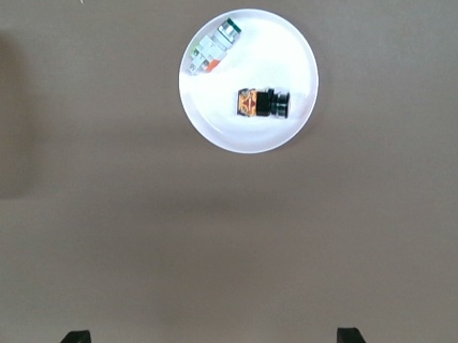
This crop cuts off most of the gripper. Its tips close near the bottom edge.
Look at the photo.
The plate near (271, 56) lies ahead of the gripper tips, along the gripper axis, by 402 millimetres.
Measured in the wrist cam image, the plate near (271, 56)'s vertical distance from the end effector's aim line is 184 millimetres up.
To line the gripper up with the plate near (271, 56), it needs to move 54 millimetres right.
